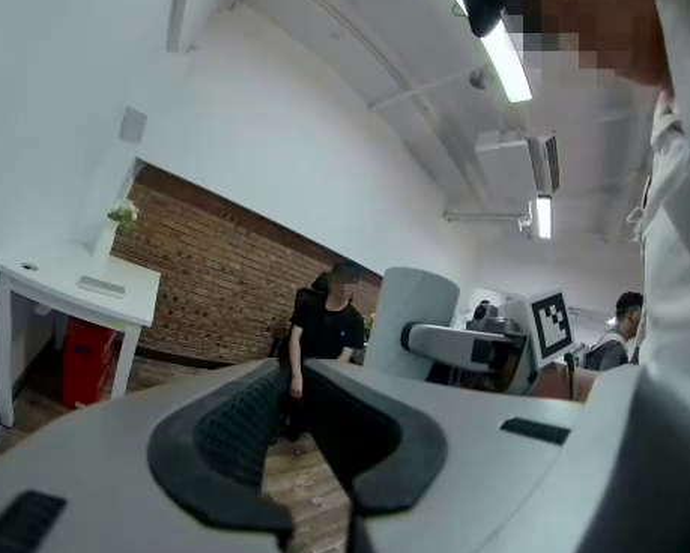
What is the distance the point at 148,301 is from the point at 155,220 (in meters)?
0.853

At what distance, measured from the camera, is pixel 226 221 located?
1.514 meters

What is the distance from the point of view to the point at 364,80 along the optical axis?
1.763 meters

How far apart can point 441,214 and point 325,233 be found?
7.190 ft

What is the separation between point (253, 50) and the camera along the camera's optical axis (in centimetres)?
116.7

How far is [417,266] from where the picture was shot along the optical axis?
313.5cm

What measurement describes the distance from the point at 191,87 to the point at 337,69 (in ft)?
4.520

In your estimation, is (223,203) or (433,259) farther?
(433,259)

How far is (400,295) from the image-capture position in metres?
0.196

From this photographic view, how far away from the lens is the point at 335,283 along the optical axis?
1506 mm

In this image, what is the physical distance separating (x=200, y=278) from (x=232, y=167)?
2.858 feet

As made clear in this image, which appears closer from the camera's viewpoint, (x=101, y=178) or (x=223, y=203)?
(x=101, y=178)

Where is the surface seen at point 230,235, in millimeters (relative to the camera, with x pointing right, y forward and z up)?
(-868, 1565, 315)

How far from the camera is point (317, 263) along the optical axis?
7.155 feet

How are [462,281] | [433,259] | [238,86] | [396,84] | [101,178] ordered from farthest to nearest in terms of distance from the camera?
[462,281], [433,259], [396,84], [238,86], [101,178]

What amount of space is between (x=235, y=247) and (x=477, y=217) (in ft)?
11.010

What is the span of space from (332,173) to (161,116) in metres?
1.435

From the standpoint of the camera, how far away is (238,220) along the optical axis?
1.575 m

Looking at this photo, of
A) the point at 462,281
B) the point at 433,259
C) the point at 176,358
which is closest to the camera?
the point at 176,358

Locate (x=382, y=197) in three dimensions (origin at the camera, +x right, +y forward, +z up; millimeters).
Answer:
(426, 2403, 842)

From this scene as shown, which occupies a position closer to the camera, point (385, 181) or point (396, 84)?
point (396, 84)

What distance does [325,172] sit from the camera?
73.18 inches

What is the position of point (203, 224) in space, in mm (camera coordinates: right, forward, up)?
(-1018, 1406, 375)
